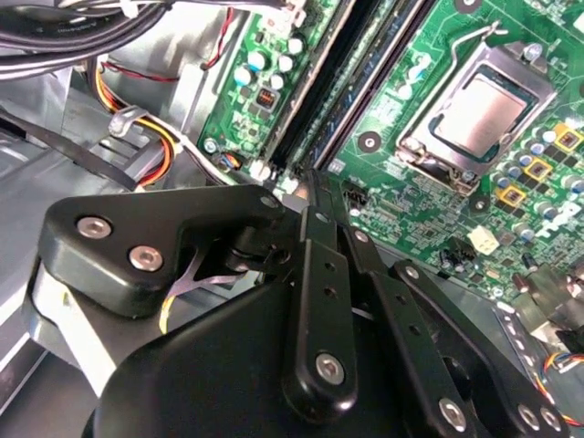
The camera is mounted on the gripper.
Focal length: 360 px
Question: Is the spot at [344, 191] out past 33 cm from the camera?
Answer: No

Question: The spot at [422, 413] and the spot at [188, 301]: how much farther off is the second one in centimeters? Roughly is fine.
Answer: Close to 19 cm.

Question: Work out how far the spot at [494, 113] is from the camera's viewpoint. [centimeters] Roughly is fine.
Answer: The camera is 17 cm from the spot at [494, 113].

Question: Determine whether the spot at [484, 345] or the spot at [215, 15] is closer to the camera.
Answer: The spot at [484, 345] is closer.

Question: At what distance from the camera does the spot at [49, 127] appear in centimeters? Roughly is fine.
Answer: Approximately 15 cm.

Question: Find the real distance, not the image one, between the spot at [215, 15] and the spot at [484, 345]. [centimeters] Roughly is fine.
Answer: They're about 18 cm apart.

